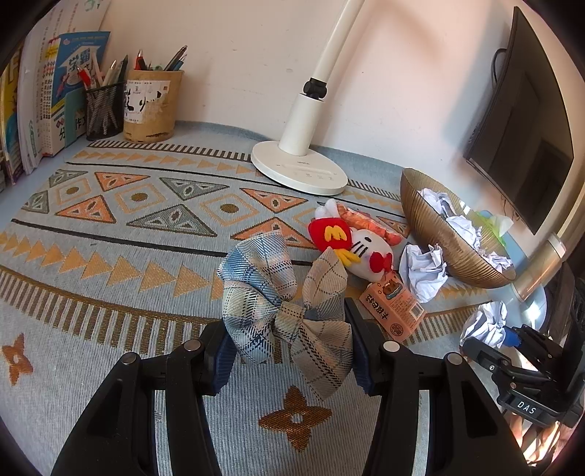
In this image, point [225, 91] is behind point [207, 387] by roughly 25.9 cm.
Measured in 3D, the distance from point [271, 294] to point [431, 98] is 53.8 cm.
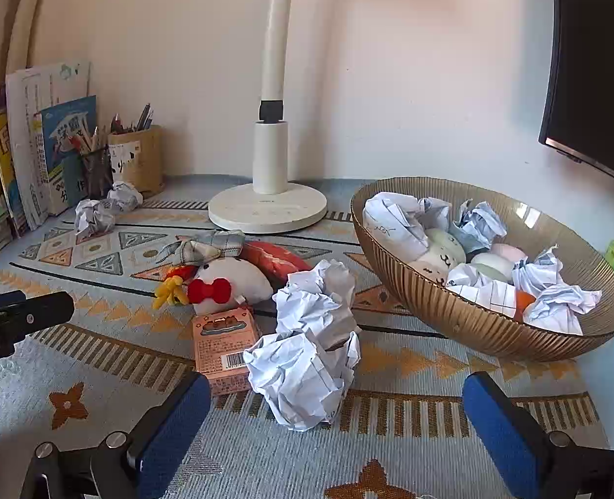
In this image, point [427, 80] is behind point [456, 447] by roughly 24.0 cm.
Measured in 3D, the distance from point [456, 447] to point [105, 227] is 45.3 cm.
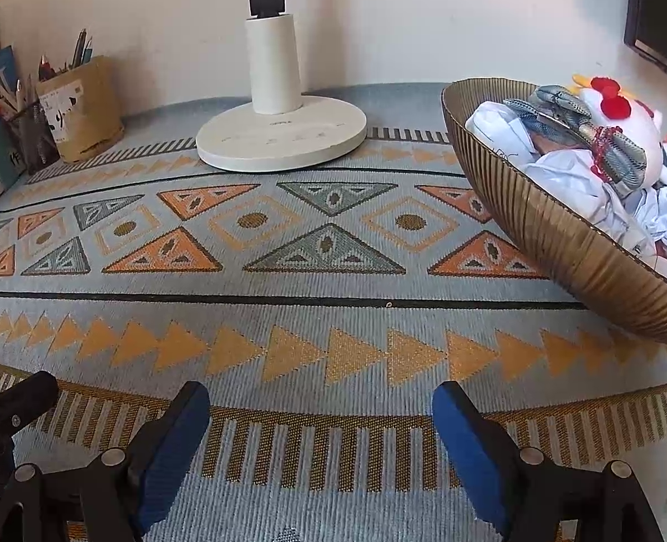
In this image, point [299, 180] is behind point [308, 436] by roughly 12.6 cm.
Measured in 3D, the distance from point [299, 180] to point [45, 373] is 20.8 cm.
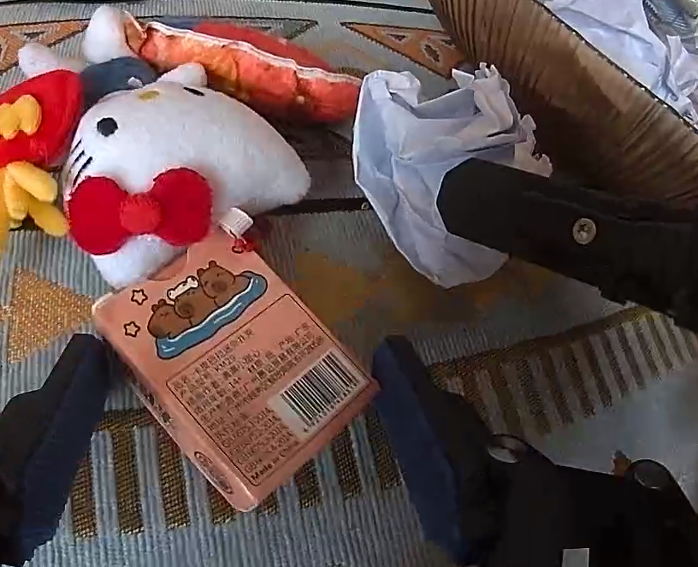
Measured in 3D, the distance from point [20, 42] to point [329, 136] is 13.3 cm.
